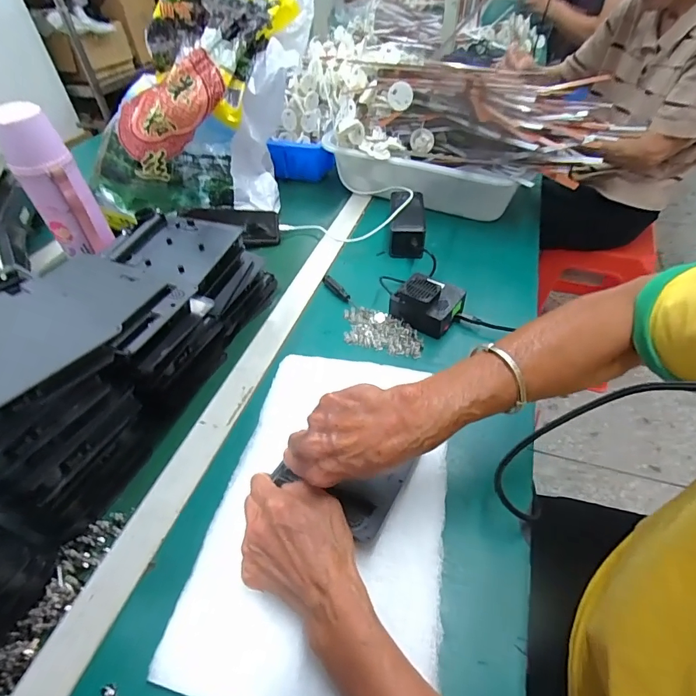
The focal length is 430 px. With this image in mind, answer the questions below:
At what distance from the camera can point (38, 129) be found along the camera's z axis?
48.3 centimetres

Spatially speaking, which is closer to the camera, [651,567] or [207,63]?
[651,567]

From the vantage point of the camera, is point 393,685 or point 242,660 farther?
point 242,660

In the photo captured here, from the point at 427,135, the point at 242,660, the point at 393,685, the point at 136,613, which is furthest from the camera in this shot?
the point at 427,135

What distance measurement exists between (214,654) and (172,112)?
0.663 m

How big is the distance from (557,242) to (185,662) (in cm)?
116.8

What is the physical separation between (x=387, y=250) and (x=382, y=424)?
406 mm

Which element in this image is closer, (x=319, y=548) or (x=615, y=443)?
(x=319, y=548)

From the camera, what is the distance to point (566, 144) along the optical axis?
61.4 cm

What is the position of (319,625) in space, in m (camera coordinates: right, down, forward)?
(-0.019, 0.186, 0.285)

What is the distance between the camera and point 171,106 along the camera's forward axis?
2.015 feet

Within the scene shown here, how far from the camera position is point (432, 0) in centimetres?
209.7

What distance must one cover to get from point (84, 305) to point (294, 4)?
586mm

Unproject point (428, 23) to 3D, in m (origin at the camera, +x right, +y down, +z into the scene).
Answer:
(0.331, -1.328, 1.746)

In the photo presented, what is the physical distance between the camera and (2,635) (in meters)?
0.324

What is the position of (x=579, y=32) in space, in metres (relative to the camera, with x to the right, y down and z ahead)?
(0.895, -1.220, 1.651)

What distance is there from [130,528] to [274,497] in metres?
0.156

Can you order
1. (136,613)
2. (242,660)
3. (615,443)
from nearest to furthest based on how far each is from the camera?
(242,660)
(136,613)
(615,443)

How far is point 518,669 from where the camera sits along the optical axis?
30.0cm

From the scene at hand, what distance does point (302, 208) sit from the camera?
81.8 cm

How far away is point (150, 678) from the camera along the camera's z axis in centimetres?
29.9

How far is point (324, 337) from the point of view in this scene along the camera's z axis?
1.757 ft

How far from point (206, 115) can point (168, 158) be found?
3.53 inches
